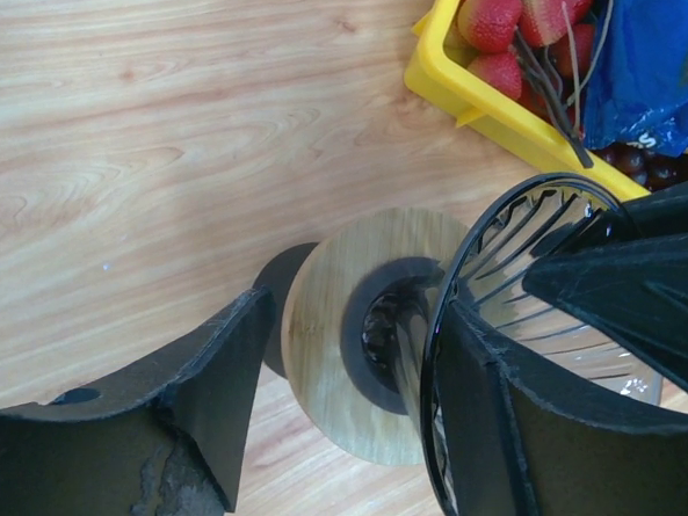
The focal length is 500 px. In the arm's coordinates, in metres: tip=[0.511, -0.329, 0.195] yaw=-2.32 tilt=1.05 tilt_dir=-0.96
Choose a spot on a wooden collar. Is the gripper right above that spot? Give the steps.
Wooden collar: pixel (326, 343)
Spot straight below the gripper: (313, 301)
Gap right in the picture ≈ 0.005 m
Gap up in the picture ≈ -0.016 m
Picture right, in the arm's axes = (cos(yaw), sin(yaw)) = (cos(-2.32), sin(-2.32)) = (-0.681, -0.732)
Picture up, in the arm's axes = (-sin(yaw), cos(yaw)) = (0.732, -0.681)
Move = gap right * picture right + gap up * picture up = 0.005 * (-0.681, -0.732) + (-0.016) * (0.732, -0.681) = (-0.015, 0.007) m
Target = tip + move = (0.511, -0.329) + (-0.015, 0.007) = (0.496, -0.322) m
Length of the move = sqrt((-0.015)^2 + 0.007^2) = 0.017 m
Lined up (within 0.02 m)? 0.017 < 0.02, so yes
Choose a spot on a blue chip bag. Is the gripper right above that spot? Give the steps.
Blue chip bag: pixel (663, 64)
Spot straight below the gripper: (313, 301)
Gap right in the picture ≈ 0.236 m
Gap up in the picture ≈ 0.153 m
Picture right, in the arm's axes = (cos(yaw), sin(yaw)) = (cos(-2.32), sin(-2.32)) = (-0.681, -0.732)
Picture up, in the arm's axes = (-sin(yaw), cos(yaw)) = (0.732, -0.681)
Move = gap right * picture right + gap up * picture up = 0.236 * (-0.681, -0.732) + 0.153 * (0.732, -0.681) = (-0.049, -0.277) m
Target = tip + move = (0.511, -0.329) + (-0.049, -0.277) = (0.462, -0.606) m
Length of the move = sqrt((-0.049)^2 + (-0.277)^2) = 0.281 m
Lined up (within 0.02 m)? 0.281 >= 0.02, so no
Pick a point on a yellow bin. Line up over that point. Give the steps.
Yellow bin: pixel (442, 70)
Spot straight below the gripper: (313, 301)
Gap right in the picture ≈ 0.101 m
Gap up in the picture ≈ 0.141 m
Picture right, in the arm's axes = (cos(yaw), sin(yaw)) = (cos(-2.32), sin(-2.32)) = (-0.681, -0.732)
Picture up, in the arm's axes = (-sin(yaw), cos(yaw)) = (0.732, -0.681)
Move = gap right * picture right + gap up * picture up = 0.101 * (-0.681, -0.732) + 0.141 * (0.732, -0.681) = (0.034, -0.170) m
Target = tip + move = (0.511, -0.329) + (0.034, -0.170) = (0.545, -0.499) m
Length of the move = sqrt(0.034^2 + (-0.170)^2) = 0.173 m
Lined up to begin with (within 0.02 m)? 0.173 >= 0.02, so no
